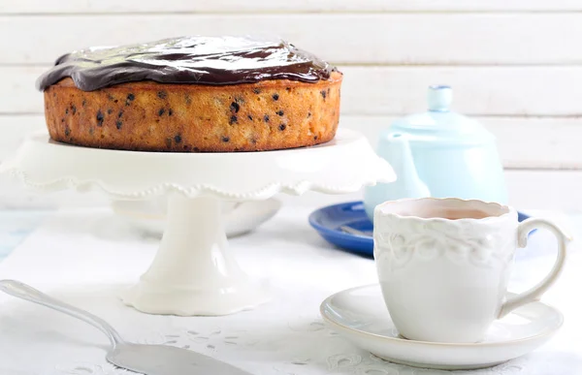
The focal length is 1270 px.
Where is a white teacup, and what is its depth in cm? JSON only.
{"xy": [451, 265], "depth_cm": 74.0}
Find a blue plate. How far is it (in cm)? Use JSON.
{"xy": [354, 222], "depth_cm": 110.4}
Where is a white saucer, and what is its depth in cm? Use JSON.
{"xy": [396, 349], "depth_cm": 73.8}
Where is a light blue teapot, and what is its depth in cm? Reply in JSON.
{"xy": [438, 157], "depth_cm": 101.0}
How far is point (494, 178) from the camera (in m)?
1.025
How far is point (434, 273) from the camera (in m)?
0.743
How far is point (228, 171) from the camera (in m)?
0.800
